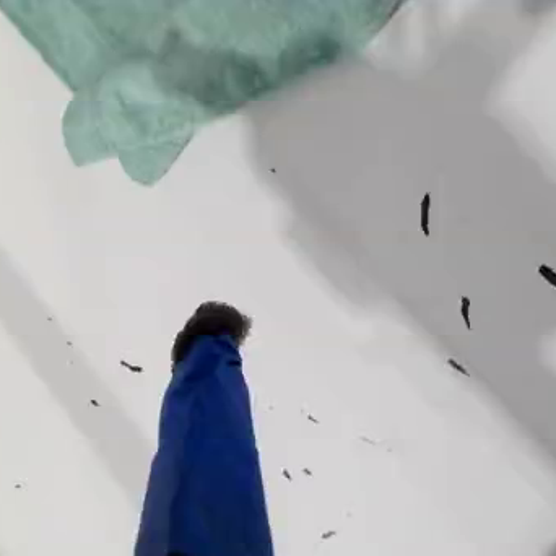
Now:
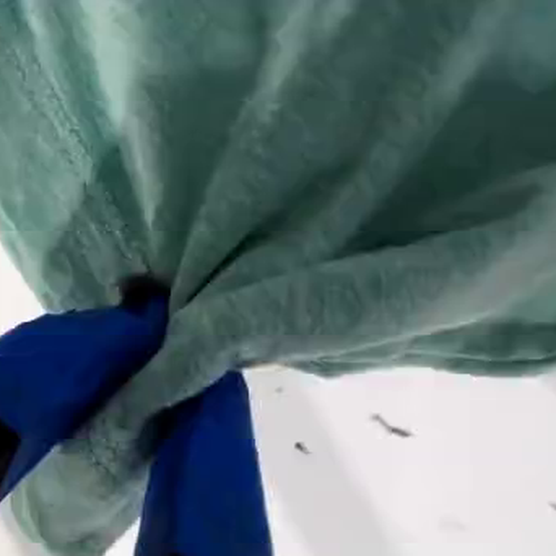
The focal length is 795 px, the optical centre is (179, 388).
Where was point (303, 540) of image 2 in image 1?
[102, 457]
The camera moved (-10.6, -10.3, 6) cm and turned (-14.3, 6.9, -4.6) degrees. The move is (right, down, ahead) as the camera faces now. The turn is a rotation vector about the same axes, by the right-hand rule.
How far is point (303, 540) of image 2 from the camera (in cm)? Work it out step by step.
Same point in image 1: (102, 457)
Lens distortion: small
Corrected for the turn = (102, 457) rotated by (14.3, -6.9, 4.6) degrees = (5, 246)
Shift in x = 5 − 303 = -298 px
Pixels from centre = 5 − 179 = -174 px
Depth = (focal length × move right − pixels from centre × move ahead) / shift = (795 × (-10.6) − (-174) × 6) / (-298) = (-8427 − (-1044)) / (-298) = -7383 / (-298) = 24.8 cm
